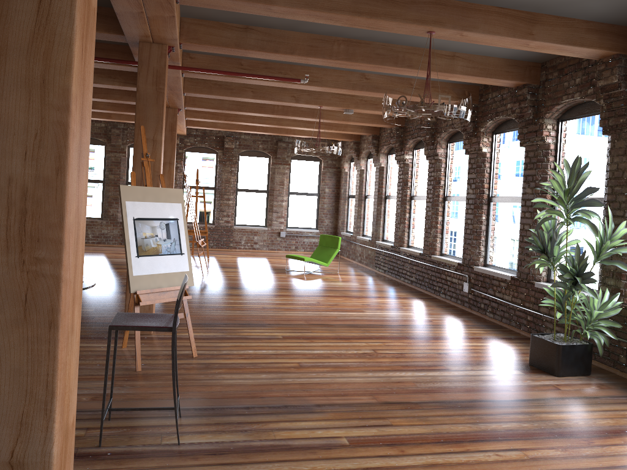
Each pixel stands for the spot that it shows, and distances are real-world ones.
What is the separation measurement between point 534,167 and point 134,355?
16.8 ft

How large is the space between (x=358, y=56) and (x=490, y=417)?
13.2ft

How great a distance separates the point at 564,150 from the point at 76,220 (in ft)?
20.5

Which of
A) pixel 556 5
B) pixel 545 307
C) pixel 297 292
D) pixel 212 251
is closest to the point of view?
pixel 556 5

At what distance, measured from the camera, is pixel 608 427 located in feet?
13.0

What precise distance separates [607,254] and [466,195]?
3495 millimetres

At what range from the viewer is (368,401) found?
4199 millimetres

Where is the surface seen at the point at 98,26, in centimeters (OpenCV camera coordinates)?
(-221, -189, 557)

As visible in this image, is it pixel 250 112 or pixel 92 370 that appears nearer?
pixel 92 370

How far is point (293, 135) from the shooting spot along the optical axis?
13552 millimetres

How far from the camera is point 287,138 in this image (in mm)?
15340

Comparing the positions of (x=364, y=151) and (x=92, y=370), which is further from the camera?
(x=364, y=151)

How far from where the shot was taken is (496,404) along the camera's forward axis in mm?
4282

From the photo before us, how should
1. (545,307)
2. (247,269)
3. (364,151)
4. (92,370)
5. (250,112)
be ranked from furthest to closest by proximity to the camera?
1. (364,151)
2. (247,269)
3. (250,112)
4. (545,307)
5. (92,370)

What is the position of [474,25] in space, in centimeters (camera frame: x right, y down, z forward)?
(145, -167, 490)

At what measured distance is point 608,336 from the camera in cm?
542

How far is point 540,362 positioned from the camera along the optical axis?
5308mm

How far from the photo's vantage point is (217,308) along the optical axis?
7.33m

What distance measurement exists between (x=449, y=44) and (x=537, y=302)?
128 inches

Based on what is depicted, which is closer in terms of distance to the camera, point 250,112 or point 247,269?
point 250,112

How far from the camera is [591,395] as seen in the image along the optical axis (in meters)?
4.64

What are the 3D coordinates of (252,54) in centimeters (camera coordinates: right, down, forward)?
(-68, -174, 607)

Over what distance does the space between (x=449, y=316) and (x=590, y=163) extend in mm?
2849
